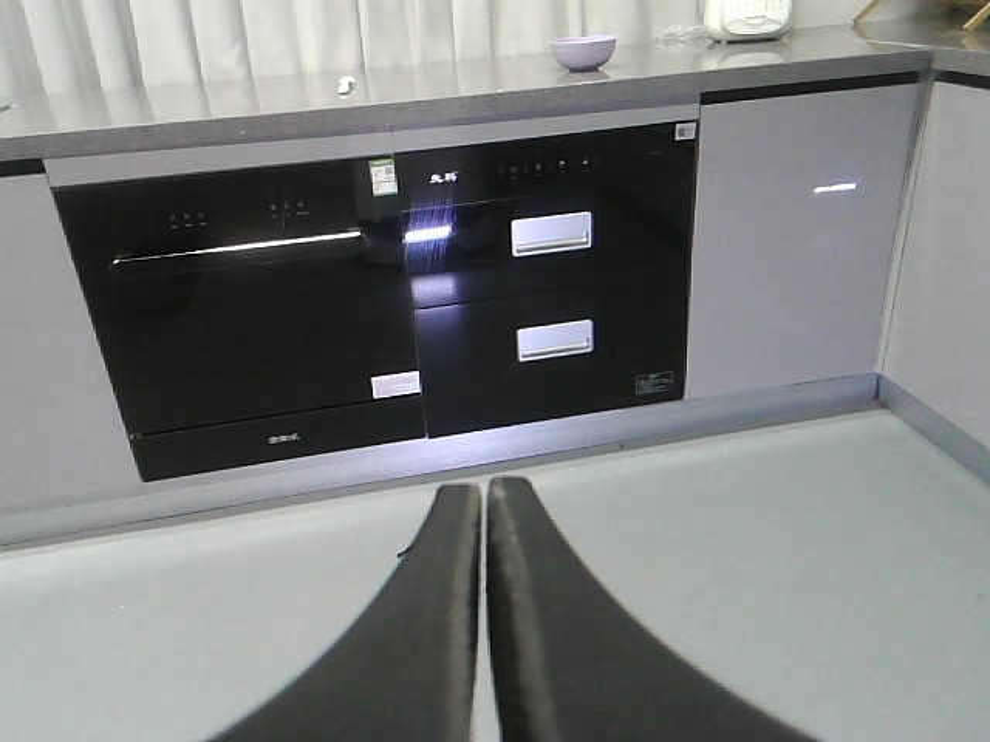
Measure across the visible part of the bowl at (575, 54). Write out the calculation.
True span ≈ 11.3 cm
Edges: (555, 56), (613, 51)
Apparent span = √((613 − 555)² + (56 − 51)²) = 58 px
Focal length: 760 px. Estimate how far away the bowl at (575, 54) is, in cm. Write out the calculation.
Distance from the camera = focal length × true span / apparent span = 760 × 11.3 / 58 = 148.1 cm
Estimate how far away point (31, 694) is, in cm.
122.6
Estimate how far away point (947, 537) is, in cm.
140.6
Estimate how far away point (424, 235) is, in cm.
144.9
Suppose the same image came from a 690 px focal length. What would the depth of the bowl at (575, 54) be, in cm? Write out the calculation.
Distance from the camera = focal length × true span / apparent span = 690 × 11.3 / 58 = 134.4 cm
